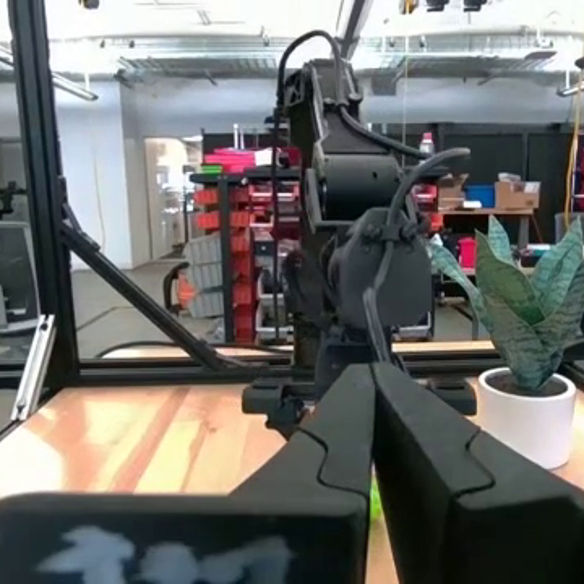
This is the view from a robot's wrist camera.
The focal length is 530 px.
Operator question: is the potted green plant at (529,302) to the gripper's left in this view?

no

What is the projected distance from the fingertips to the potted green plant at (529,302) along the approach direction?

13.7 inches

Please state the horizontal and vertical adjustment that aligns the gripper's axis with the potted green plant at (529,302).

right by 7.2 inches; down by 4.7 inches

